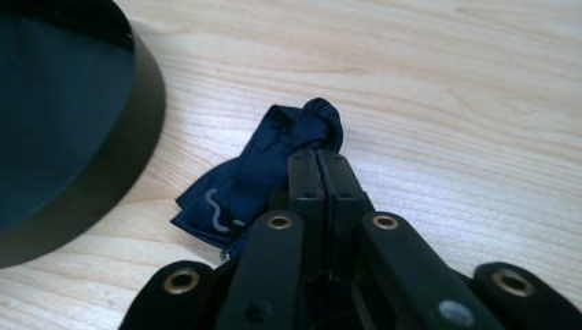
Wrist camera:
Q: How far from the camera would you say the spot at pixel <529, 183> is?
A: The estimated depth of the spot at pixel <529, 183> from the camera is 131 mm.
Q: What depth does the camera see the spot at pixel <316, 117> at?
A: From the viewpoint of this photo, the spot at pixel <316, 117> is 128 mm away.
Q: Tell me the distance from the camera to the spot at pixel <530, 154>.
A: Along the camera's viewing axis, the spot at pixel <530, 154> is 136 mm out.
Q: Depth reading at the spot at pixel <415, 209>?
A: The distance from the camera to the spot at pixel <415, 209> comes out to 130 mm.
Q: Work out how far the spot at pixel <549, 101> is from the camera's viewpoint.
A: The spot at pixel <549, 101> lies at roughly 147 mm from the camera.
